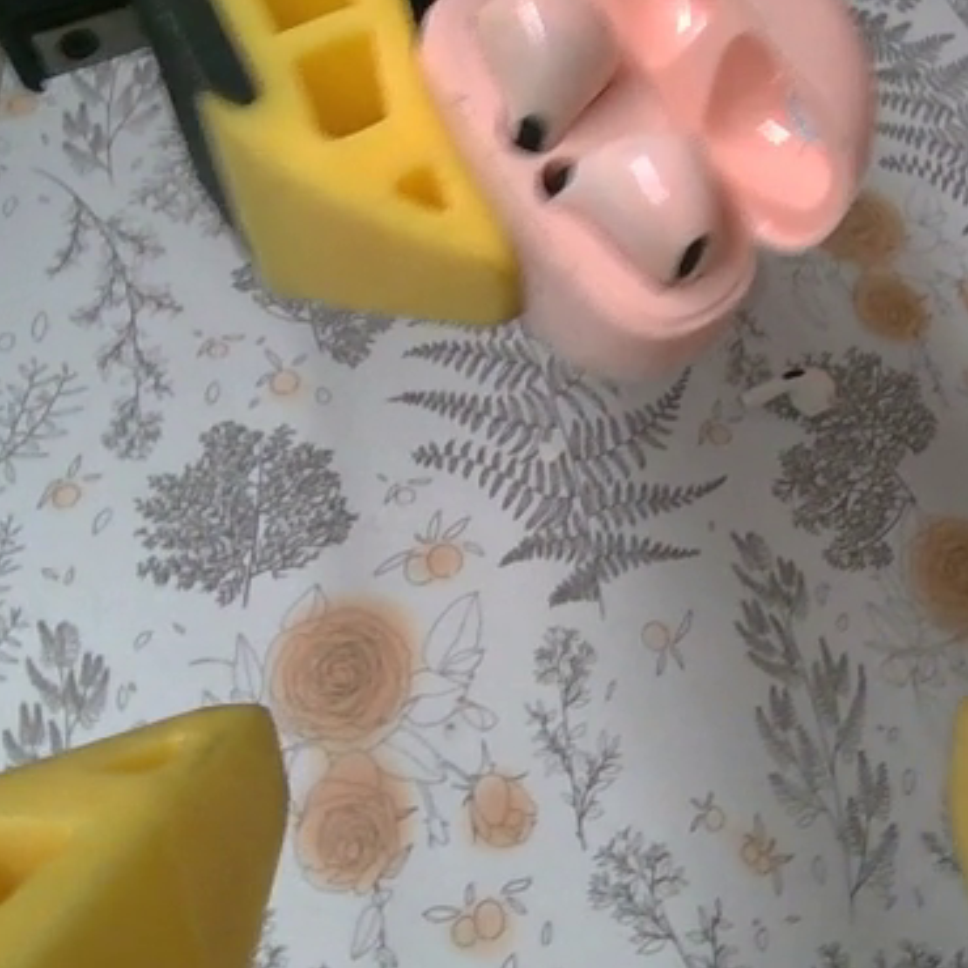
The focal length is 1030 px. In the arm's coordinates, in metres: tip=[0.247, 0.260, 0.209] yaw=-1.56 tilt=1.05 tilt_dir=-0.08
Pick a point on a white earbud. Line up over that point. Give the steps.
White earbud: pixel (548, 45)
Going straight down, the gripper lands at: (497, 948)
Offset right in the picture ≈ -0.010 m, after correcting for the viewing angle (in raw pixels, the point is right of the landing spot)
Offset up in the picture ≈ 0.062 m
Picture right, in the arm's axes = (cos(yaw), sin(yaw)) = (cos(-1.56), sin(-1.56)) = (0.011, -1.000)
Picture up, in the arm's axes = (-sin(yaw), cos(yaw)) = (1.000, 0.011)
Move = offset right × picture right + offset up × picture up = -0.010 × (0.011, -1.000) + 0.062 × (1.000, 0.011) = (0.062, 0.011) m
New position = tip + move = (0.247, 0.260) + (0.062, 0.011) = (0.309, 0.271) m
Distance to move = √(0.062² + 0.011²) = 0.063 m
Lined up before the move (within 0.02 m)? 0.063 ≥ 0.02, so no
